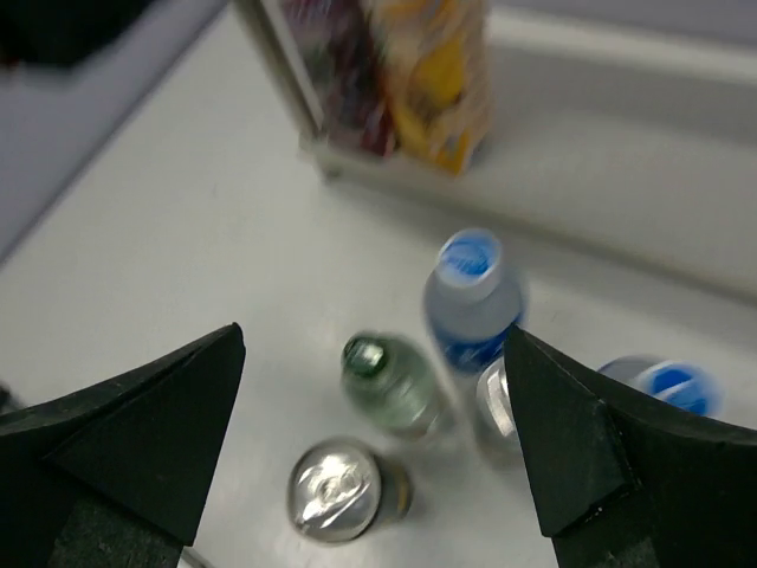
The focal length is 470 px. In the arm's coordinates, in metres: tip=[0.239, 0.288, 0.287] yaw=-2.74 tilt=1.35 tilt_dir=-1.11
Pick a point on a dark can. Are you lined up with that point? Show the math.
Dark can: pixel (345, 491)
Where the gripper would land if lowered vertically: (463, 450)
Offset right in the image ≈ -0.055 m
Offset up in the image ≈ -0.040 m
Image right, in the arm's axes = (cos(yaw), sin(yaw)) = (cos(-2.74), sin(-2.74)) = (-0.920, -0.391)
Image up, in the arm's axes = (-sin(yaw), cos(yaw)) = (0.391, -0.920)
Move = offset right × image right + offset up × image up = -0.055 × (-0.920, -0.391) + (-0.040) × (0.391, -0.920) = (0.035, 0.058) m
Target = tip + move = (0.239, 0.288) + (0.035, 0.058) = (0.274, 0.346) m
Length of the move = √(0.035² + 0.058²) = 0.068 m
Lined up (within 0.02 m)? 0.068 ≥ 0.02, so no
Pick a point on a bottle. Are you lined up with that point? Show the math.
Bottle: pixel (471, 296)
Where the gripper would land if lowered vertically: (463, 450)
Offset right in the image ≈ 0.028 m
Offset up in the image ≈ 0.052 m
Image right, in the arm's axes = (cos(yaw), sin(yaw)) = (cos(-2.74), sin(-2.74)) = (-0.920, -0.391)
Image up, in the arm's axes = (-sin(yaw), cos(yaw)) = (0.391, -0.920)
Move = offset right × image right + offset up × image up = 0.028 × (-0.920, -0.391) + 0.052 × (0.391, -0.920) = (-0.005, -0.059) m
Target = tip + move = (0.239, 0.288) + (-0.005, -0.059) = (0.234, 0.229) m
Length of the move = √((-0.005)² + (-0.059)²) = 0.059 m
Lined up (within 0.02 m)? 0.059 ≥ 0.02, so no
